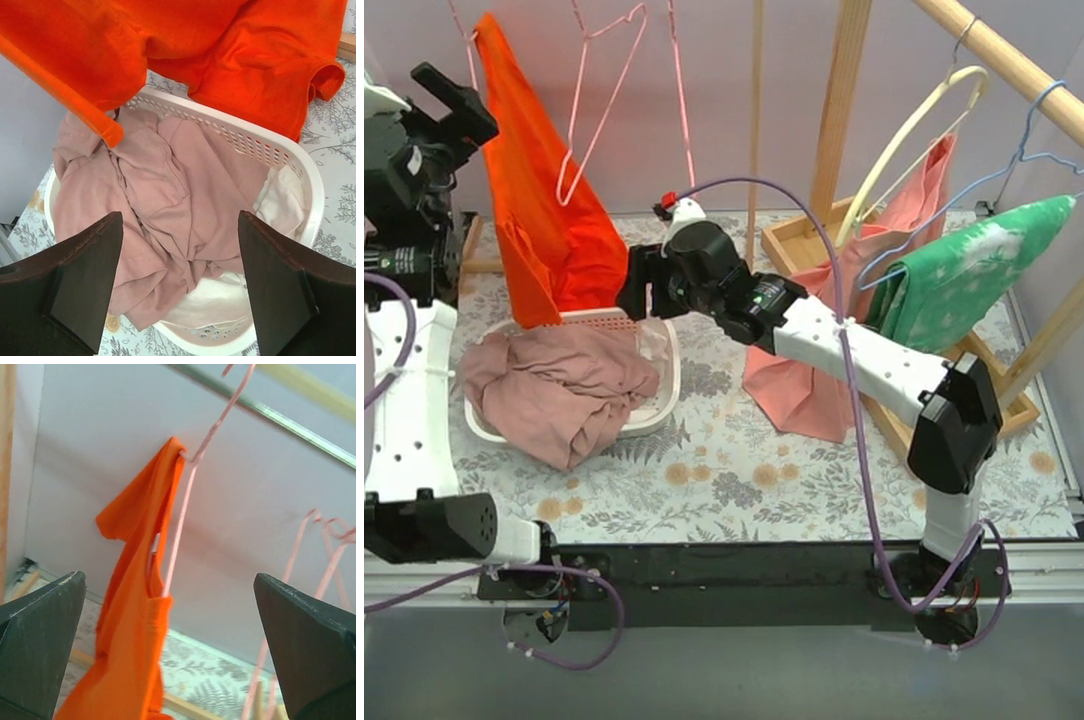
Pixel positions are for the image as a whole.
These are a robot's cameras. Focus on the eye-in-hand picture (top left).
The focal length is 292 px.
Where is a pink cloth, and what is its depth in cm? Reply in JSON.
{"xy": [167, 185], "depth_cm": 33.9}
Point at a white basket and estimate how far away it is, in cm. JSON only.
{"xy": [306, 178], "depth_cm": 28.2}
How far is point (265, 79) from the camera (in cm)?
39.3
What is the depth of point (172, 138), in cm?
36.0
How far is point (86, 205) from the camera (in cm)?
38.9
